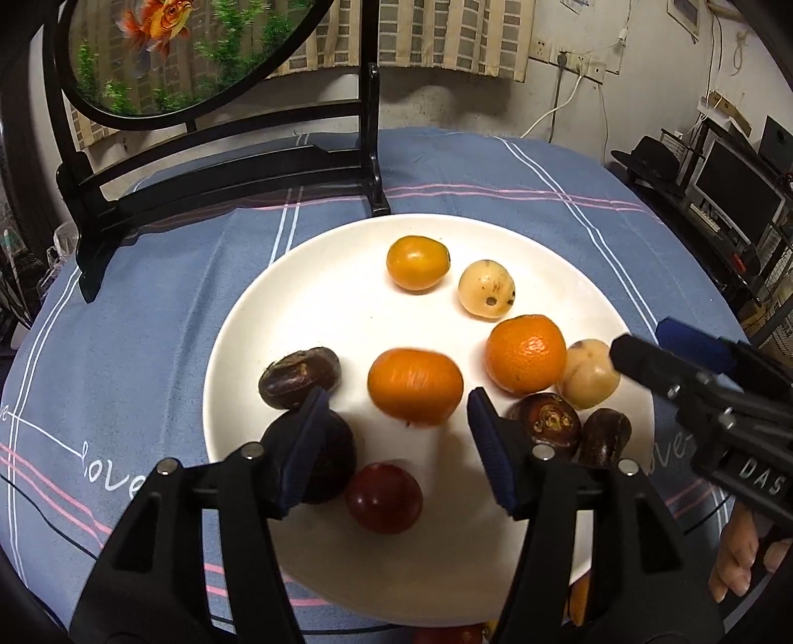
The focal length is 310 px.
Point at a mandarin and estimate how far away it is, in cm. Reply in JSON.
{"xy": [415, 387], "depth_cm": 12.9}
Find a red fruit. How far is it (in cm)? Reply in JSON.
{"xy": [383, 497], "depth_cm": 10.4}
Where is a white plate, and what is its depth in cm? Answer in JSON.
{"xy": [307, 278], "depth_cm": 19.8}
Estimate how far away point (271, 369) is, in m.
0.14
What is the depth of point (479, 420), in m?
0.10
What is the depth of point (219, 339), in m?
0.15
